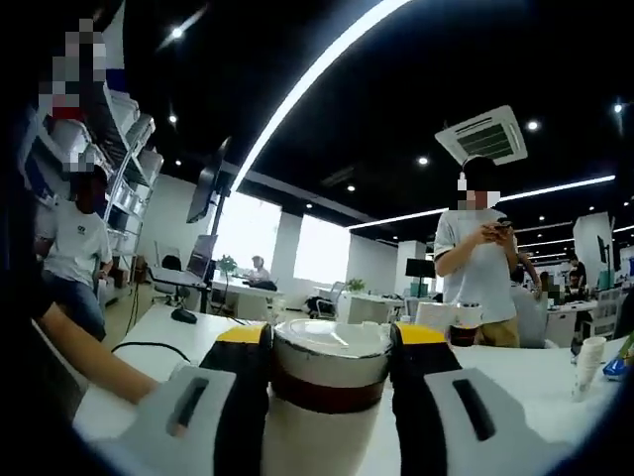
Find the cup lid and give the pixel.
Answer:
[331,346]

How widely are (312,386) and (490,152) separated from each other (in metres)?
2.78

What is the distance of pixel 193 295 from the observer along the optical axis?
1970 mm

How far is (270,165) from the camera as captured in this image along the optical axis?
3.77 meters

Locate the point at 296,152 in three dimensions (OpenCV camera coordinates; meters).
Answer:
(-0.534, -1.312, 3.320)

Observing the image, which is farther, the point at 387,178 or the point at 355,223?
the point at 355,223

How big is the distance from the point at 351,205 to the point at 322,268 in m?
1.75

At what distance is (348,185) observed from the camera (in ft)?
13.41

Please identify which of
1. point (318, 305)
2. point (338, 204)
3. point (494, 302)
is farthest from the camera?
point (338, 204)

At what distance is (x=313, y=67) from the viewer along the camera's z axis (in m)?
1.45

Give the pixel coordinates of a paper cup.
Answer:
(591,358)

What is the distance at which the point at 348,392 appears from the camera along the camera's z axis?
0.07m

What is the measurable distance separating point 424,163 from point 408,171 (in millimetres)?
372

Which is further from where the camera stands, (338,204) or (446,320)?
(338,204)

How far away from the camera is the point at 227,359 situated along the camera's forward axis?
6.6 centimetres

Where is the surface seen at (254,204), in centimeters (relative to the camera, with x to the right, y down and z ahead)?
(-173.5, -59.3, 463.8)

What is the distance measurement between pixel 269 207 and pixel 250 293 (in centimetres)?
308.1

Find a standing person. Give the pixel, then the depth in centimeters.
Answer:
[480,267], 78.5 centimeters

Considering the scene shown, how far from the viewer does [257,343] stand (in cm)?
8.1

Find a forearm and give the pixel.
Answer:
(85,366)

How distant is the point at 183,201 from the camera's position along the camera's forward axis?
376.2cm
